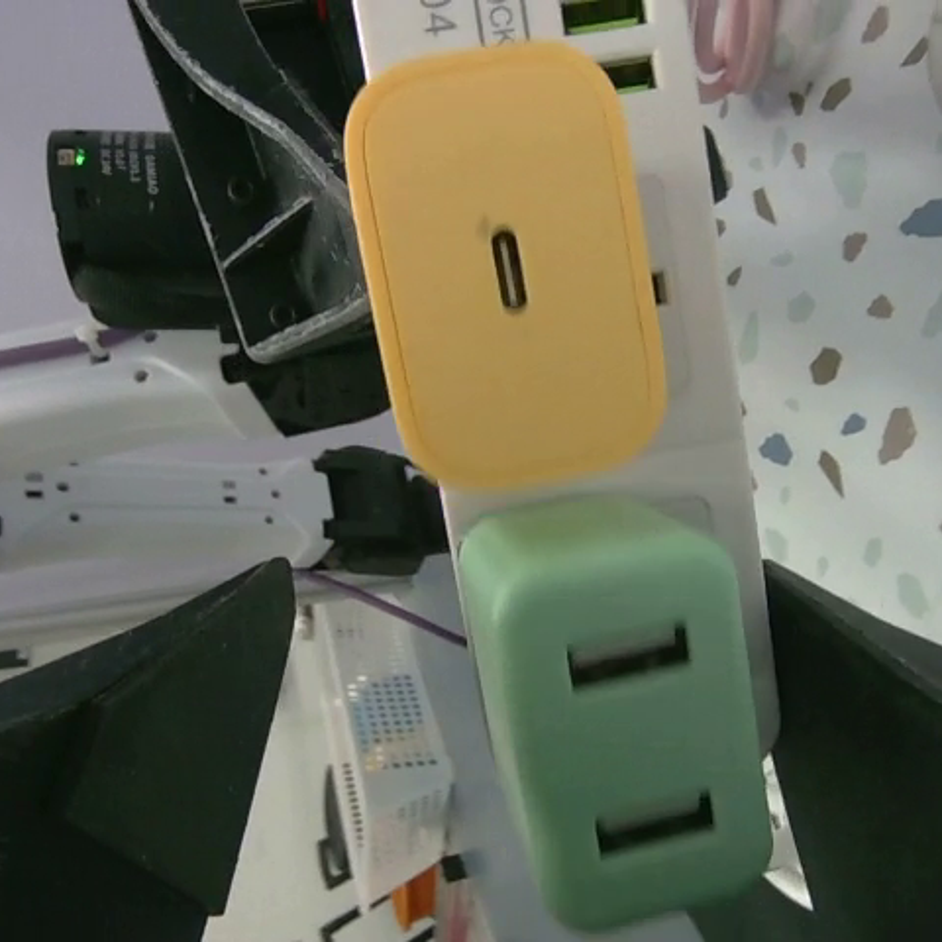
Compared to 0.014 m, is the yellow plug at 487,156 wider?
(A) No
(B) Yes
(B)
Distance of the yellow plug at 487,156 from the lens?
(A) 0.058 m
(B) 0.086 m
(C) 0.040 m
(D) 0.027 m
(B)
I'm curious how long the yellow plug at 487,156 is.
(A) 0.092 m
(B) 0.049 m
(B)
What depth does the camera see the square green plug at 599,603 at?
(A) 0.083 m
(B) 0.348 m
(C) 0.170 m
(A)
